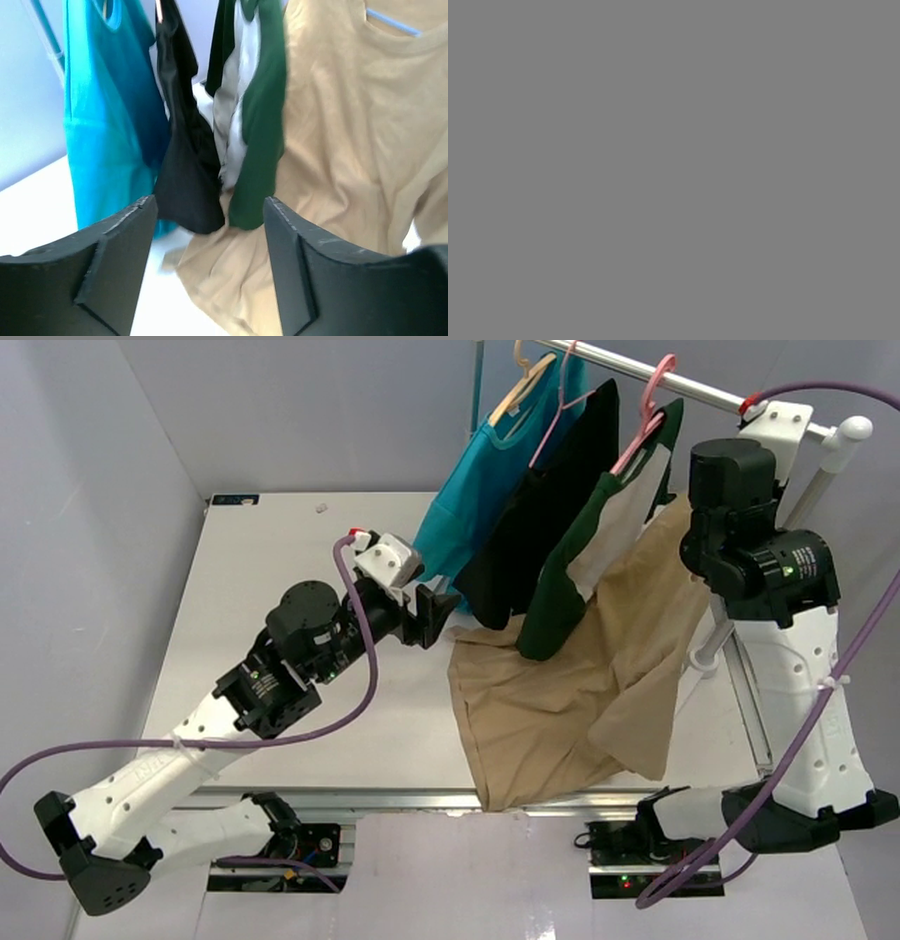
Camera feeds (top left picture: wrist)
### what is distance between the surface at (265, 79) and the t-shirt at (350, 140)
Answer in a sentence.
My estimate is 22.8 cm.

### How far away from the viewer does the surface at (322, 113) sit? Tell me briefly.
Roughly 45.7 cm from the viewpoint.

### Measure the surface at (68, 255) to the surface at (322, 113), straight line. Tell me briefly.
Looks like 45.7 cm.

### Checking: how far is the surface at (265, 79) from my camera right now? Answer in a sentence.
That's 28.0 cm.

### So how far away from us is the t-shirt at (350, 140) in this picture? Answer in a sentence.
The camera is 43.4 cm from the t-shirt at (350, 140).

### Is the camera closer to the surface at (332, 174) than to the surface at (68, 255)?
No.

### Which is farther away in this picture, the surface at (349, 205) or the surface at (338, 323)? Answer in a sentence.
The surface at (349, 205) is further away.

